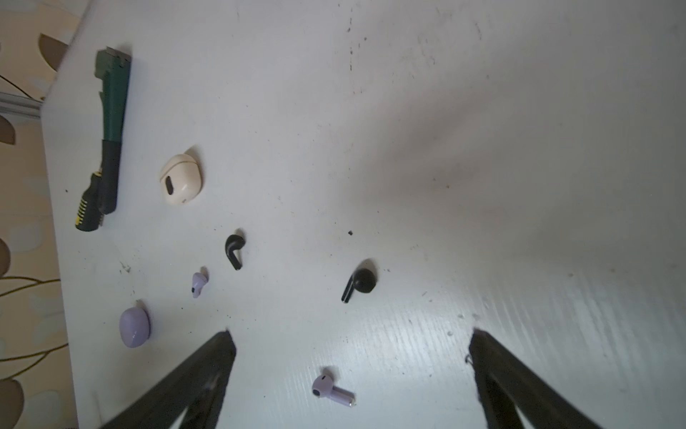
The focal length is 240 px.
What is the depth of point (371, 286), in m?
0.166
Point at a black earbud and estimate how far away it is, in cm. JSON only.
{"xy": [358, 282], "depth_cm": 16.6}
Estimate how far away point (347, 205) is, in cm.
17.9
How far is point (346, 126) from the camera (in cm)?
17.8
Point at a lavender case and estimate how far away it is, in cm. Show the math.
Position in the image: (135, 326)
Edges: (119, 328), (149, 326)
Size in the image = sqrt((149 - 119)^2 + (328 - 326)^2) = 30 px
Real size ≈ 4.3 cm
Distance = focal length * real size / size in the image = 240 * 4.3 / 30 = 34.4 cm
